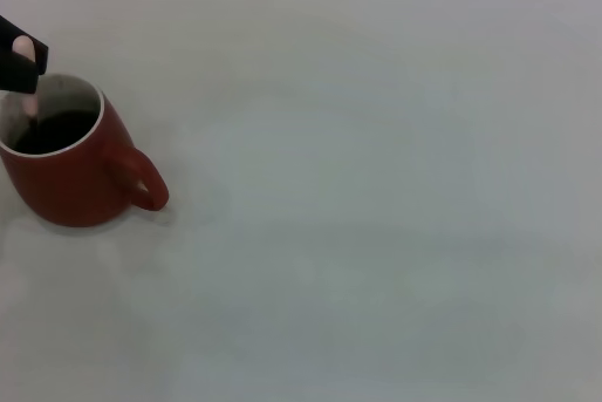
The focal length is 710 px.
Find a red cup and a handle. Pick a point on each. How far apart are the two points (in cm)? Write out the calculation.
Red cup: at (80, 184), depth ≈ 54.0 cm
Handle: at (129, 159), depth ≈ 53.3 cm
Offset across the image ≈ 4.2 cm
Depth offset = 54.0 − 53.3 = 0.7 cm
Straight-line distance = √(offset across the image² + depth offset²) = √(4.2² + 0.7²) = 4.3 cm
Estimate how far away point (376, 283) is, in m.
0.551
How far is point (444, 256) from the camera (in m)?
0.563
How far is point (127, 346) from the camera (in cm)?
52.9
